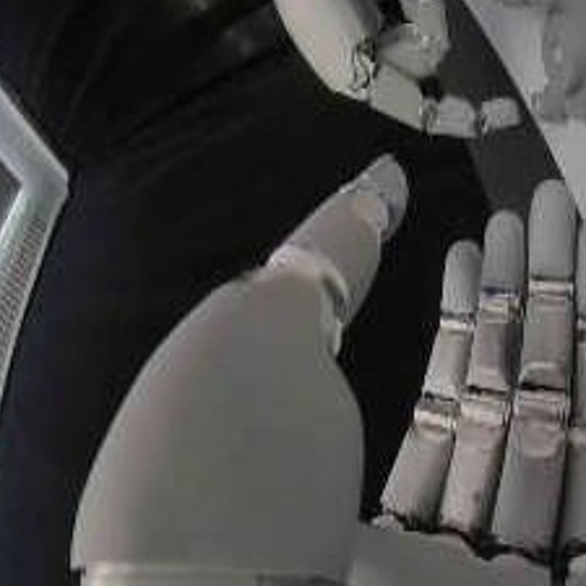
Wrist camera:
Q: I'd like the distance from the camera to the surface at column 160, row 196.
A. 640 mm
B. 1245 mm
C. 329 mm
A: B
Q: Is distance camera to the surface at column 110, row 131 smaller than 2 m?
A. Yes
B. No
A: A
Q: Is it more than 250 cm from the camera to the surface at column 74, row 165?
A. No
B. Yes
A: A
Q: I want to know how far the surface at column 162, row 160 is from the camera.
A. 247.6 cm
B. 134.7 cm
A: B
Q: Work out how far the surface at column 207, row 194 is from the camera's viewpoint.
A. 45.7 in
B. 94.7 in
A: A
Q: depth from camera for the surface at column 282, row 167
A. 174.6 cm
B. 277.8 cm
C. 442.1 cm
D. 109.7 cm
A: D
